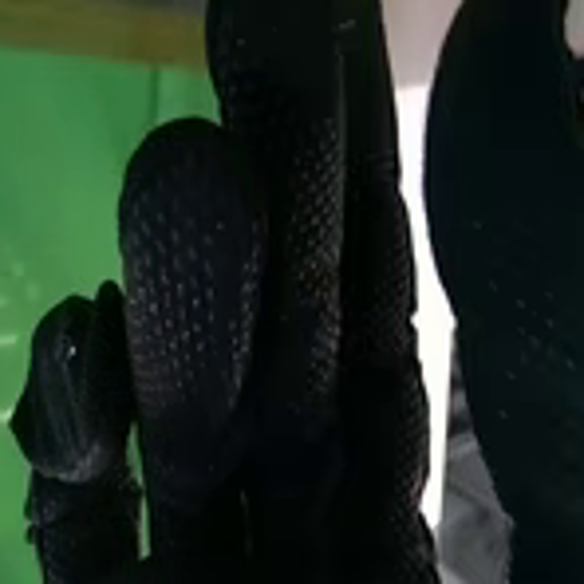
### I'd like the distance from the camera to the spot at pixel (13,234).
1.044 m

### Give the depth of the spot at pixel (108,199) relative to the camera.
1.204 m

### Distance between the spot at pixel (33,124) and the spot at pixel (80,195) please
0.151 m

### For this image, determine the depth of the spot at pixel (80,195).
1.151 m

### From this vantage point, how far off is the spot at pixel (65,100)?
1.104 m

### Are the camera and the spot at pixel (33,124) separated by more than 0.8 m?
Yep

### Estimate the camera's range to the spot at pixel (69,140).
1.117 m

